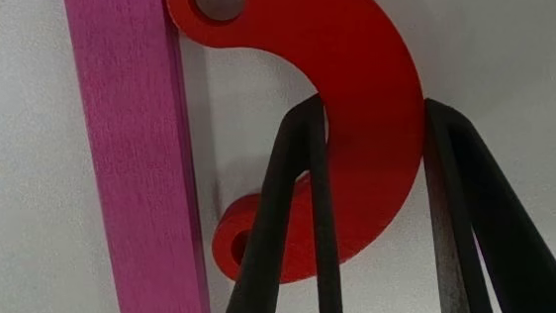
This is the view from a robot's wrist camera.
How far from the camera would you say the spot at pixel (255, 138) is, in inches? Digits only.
5.1

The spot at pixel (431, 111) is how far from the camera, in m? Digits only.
0.113

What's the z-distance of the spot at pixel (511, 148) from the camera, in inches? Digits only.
4.9

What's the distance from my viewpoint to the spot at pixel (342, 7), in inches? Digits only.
4.3

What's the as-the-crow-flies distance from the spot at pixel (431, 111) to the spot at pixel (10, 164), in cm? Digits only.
8.8

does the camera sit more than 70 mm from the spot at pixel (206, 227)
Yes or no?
yes

